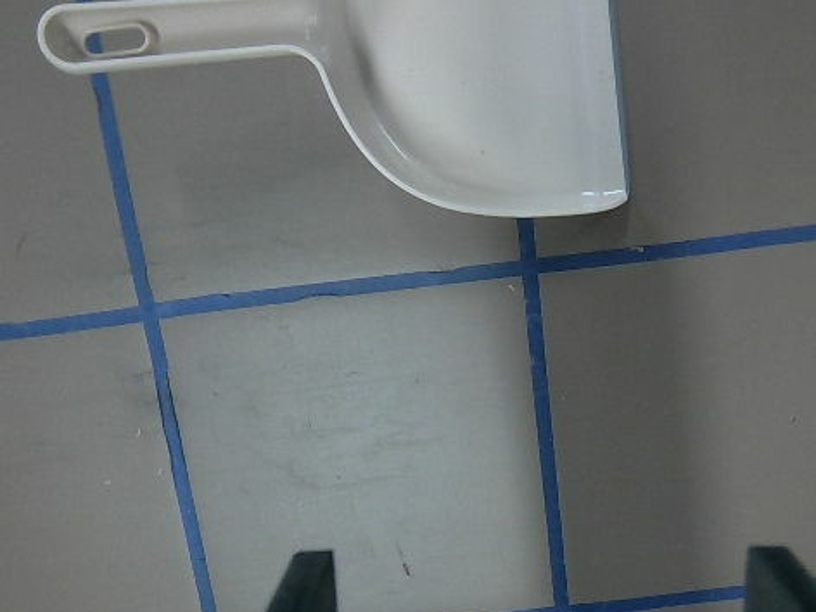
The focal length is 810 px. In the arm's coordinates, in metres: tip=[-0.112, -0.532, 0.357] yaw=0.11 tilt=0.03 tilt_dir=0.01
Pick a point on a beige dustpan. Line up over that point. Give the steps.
Beige dustpan: at (488, 76)
Going straight down, the gripper lands at: (500, 315)
Offset right in the picture ≈ -0.006 m
Offset up in the picture ≈ 0.140 m
Picture right, in the arm's axes = (cos(yaw), sin(yaw)) = (cos(0.11), sin(0.11)) = (0.994, 0.110)
Picture up, in the arm's axes = (-sin(yaw), cos(yaw)) = (-0.110, 0.994)
Move = offset right * picture right + offset up * picture up = -0.006 * (0.994, 0.110) + 0.140 * (-0.110, 0.994) = (-0.021, 0.139) m
Goal = tip + move = (-0.112, -0.532) + (-0.021, 0.139) = (-0.133, -0.393) m
Distance to move = sqrt((-0.021)^2 + 0.139^2) = 0.141 m
Already lined up (within 0.02 m)? 0.141 >= 0.02, so no
